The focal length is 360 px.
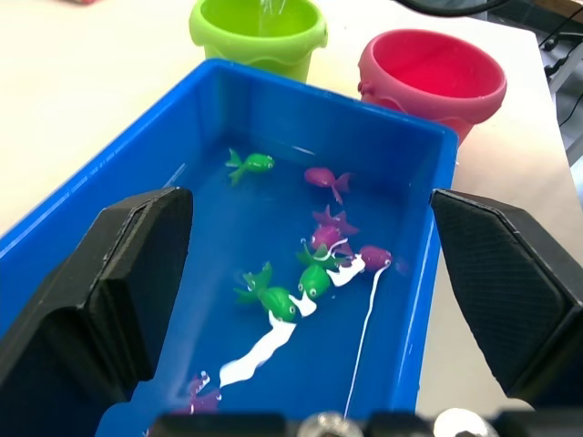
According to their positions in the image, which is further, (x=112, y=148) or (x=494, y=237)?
(x=112, y=148)

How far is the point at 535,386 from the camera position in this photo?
63mm

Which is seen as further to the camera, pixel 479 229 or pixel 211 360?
pixel 211 360

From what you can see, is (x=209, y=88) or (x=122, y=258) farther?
(x=209, y=88)

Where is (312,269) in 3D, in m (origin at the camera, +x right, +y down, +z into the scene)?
(0.013, 0.033, 0.222)

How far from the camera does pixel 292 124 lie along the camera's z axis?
27.9cm

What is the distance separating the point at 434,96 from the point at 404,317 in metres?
0.169

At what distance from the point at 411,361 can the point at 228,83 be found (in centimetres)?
22.9

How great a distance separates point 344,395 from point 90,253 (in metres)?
0.165

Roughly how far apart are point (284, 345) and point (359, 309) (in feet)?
0.165

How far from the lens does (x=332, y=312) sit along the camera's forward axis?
216 millimetres

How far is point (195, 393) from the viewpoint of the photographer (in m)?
0.183

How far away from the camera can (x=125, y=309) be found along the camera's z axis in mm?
60

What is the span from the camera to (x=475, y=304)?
7.8 cm

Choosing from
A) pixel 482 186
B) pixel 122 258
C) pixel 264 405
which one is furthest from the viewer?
pixel 482 186

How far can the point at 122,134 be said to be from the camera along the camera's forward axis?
211mm

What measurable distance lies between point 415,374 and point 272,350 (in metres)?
0.082

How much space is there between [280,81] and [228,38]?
5.3cm

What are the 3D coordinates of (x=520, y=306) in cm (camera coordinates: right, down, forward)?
(4.2, 1.6, 6.5)

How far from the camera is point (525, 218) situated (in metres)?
0.072

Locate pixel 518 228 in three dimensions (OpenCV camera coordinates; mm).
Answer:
(44, 2, 69)

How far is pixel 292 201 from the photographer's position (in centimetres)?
27.3

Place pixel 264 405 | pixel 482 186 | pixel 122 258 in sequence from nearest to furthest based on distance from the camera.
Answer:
1. pixel 122 258
2. pixel 264 405
3. pixel 482 186
